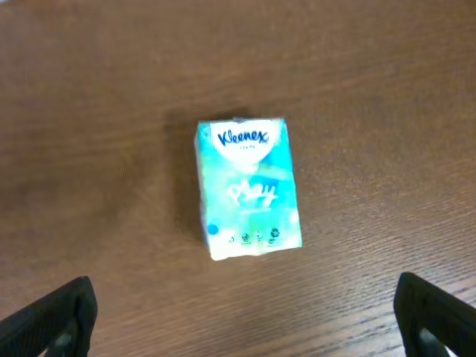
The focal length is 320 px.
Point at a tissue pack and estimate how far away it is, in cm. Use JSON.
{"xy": [250, 217], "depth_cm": 17.5}
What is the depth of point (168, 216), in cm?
19.5
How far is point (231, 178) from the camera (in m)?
0.176
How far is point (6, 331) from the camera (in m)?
0.063
